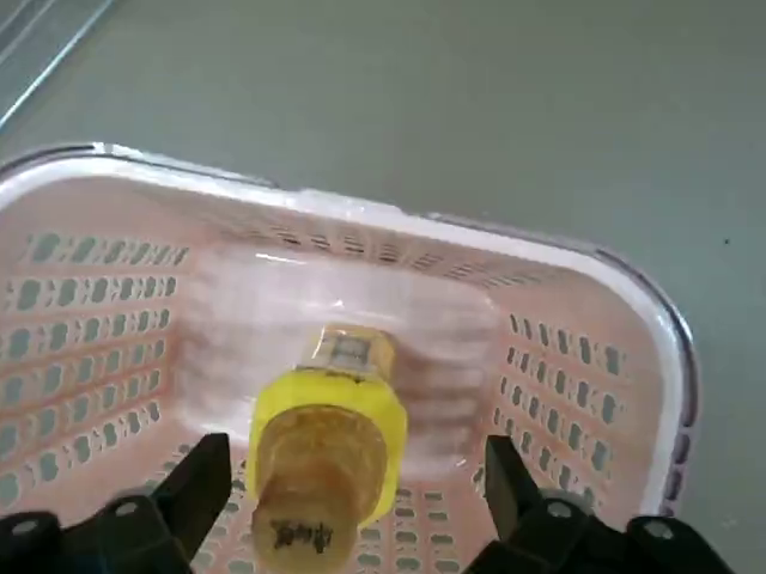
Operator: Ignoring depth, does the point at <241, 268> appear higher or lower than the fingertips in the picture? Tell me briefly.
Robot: In the picture, the point at <241, 268> appears higher than the fingertips.
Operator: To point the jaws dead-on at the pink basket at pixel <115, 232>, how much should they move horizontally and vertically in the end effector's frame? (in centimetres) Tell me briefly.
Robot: It's 12.8 centimetres to the left and 7.1 centimetres up.
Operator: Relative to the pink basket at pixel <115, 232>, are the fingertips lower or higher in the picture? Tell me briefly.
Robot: In the picture, the fingertips appear lower than the pink basket at pixel <115, 232>.
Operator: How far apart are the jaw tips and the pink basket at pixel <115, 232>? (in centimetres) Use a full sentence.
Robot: The pink basket at pixel <115, 232> is located 16.8 centimetres from the end effector's fingertips.
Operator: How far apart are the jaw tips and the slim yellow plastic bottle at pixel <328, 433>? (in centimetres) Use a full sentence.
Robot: The slim yellow plastic bottle at pixel <328, 433> is located 1.1 centimetres from the end effector's fingertips.
